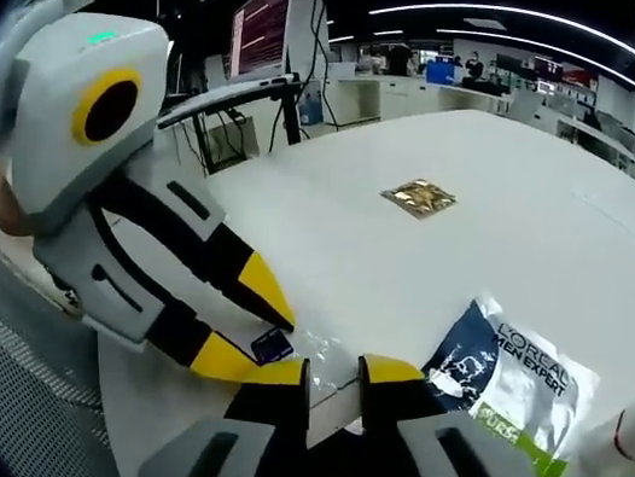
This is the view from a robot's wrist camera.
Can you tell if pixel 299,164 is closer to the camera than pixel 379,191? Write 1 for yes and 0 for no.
0
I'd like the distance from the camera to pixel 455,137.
Around 44.9 centimetres
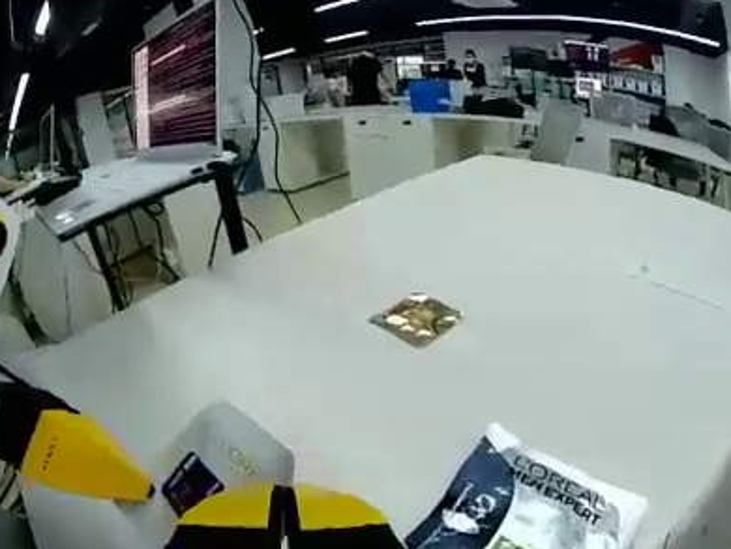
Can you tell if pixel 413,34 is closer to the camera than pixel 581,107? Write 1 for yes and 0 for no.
0
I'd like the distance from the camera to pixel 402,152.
Around 268.9 centimetres
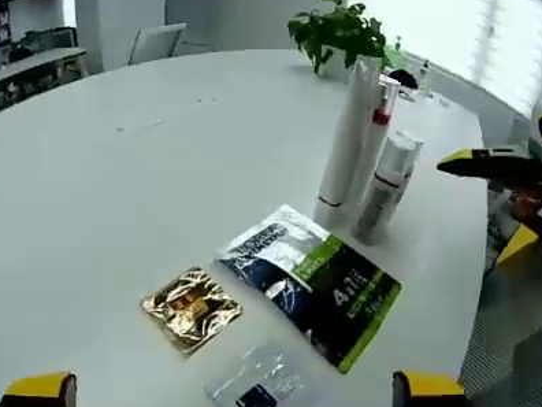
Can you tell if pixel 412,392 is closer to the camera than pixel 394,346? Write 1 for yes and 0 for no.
1
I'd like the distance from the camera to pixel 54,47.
Around 250.5 centimetres
